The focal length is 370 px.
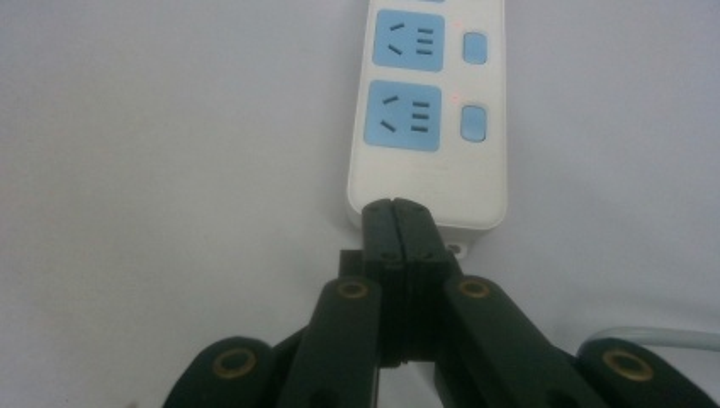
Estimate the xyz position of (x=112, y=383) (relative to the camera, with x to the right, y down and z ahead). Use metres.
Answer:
(-0.108, 0.078, 0.160)

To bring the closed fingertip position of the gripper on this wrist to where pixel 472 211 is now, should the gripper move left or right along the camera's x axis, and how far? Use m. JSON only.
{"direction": "right", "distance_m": 0.040}

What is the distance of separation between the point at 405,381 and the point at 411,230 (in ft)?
0.335

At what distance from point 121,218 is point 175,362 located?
0.246 feet

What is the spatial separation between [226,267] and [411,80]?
12.5cm

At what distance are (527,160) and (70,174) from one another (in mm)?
237

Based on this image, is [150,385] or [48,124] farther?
[48,124]

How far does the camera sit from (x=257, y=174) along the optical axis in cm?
18.9

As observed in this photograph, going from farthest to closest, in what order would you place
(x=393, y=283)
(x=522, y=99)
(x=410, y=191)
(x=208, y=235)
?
(x=522, y=99) > (x=208, y=235) > (x=410, y=191) > (x=393, y=283)

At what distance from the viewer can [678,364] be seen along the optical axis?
0.172m

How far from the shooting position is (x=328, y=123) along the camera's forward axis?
19.9cm

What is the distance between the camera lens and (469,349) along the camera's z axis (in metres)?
0.061

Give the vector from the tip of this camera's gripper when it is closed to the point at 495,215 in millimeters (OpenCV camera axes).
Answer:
(50, -4, 46)

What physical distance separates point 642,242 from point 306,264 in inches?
6.75

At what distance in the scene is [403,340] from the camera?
8.1 cm

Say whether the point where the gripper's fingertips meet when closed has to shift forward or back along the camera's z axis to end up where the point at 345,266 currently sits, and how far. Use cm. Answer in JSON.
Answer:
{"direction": "back", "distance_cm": 2.3}

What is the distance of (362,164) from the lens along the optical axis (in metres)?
0.162

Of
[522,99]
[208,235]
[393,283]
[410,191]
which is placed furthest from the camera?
[522,99]

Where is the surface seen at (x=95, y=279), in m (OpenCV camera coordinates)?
(-0.124, 0.035, 0.172)

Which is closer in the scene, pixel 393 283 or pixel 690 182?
pixel 393 283

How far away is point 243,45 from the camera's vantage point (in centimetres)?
21.1

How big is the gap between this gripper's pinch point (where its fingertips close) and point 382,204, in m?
0.011

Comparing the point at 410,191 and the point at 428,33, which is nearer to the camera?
the point at 410,191

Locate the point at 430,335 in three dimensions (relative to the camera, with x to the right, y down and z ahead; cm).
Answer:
(1.6, 2.9, 8.1)

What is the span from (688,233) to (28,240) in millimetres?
330

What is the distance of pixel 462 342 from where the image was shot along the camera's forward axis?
0.064m

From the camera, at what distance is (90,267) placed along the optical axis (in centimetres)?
17.3
